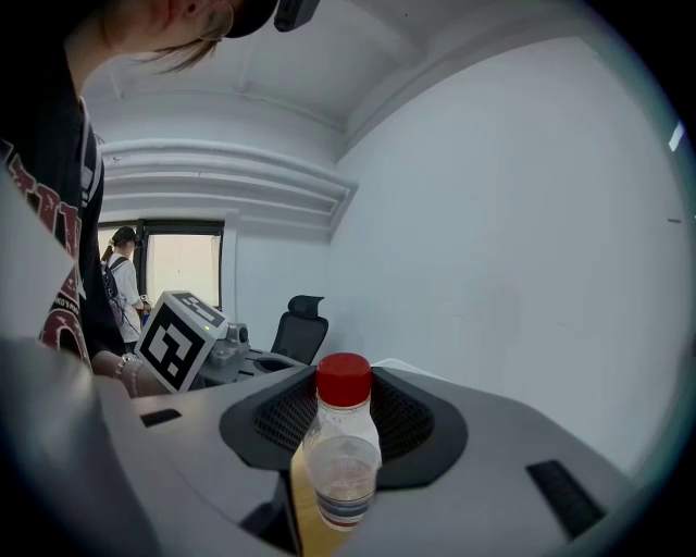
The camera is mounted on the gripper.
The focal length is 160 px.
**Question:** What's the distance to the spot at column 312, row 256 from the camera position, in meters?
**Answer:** 1.655m.

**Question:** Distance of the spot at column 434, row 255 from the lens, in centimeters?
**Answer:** 80.7cm.

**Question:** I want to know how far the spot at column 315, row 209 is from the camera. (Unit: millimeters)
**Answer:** 1631mm.

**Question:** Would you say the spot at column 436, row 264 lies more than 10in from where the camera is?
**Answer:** Yes.

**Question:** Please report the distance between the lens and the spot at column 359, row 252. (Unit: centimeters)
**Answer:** 132.3cm.

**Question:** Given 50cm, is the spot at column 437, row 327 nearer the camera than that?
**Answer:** No.

